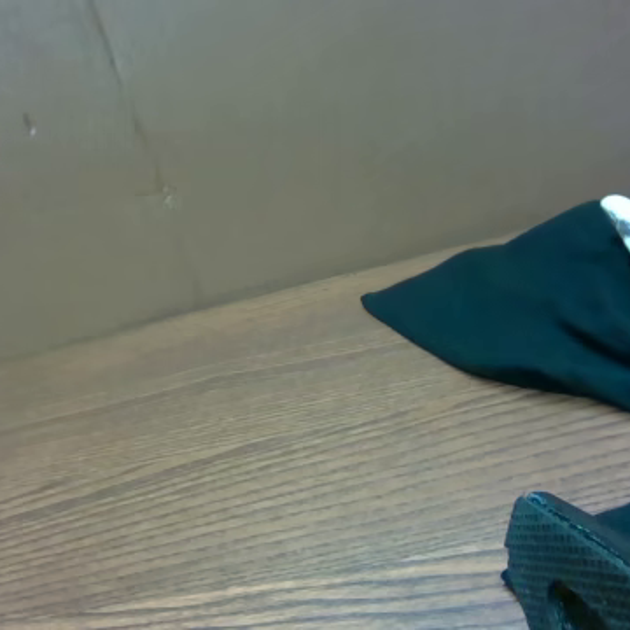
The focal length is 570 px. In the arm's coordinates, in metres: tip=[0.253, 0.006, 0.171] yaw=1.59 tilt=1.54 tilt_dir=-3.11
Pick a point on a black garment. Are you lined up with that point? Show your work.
Black garment: at (546, 315)
Where the gripper would land if it went straight down: below the image
Offset right in the image ~ 0.186 m
Offset up in the image ~ 0.314 m
Image right, in the arm's axes = (cos(yaw), sin(yaw)) = (cos(1.59), sin(1.59)) = (-0.019, 1.000)
Image up, in the arm's axes = (-sin(yaw), cos(yaw)) = (-1.000, -0.019)
Move = offset right * image right + offset up * image up = 0.186 * (-0.019, 1.000) + 0.314 * (-1.000, -0.019) = (-0.318, 0.180) m
Goal = tip + move = (0.253, 0.006) + (-0.318, 0.180) = (-0.065, 0.186) m
Length of the move = sqrt((-0.318)**2 + 0.180**2) = 0.365 m
Lined up (within 0.02 m)? 0.365 >= 0.02, so no
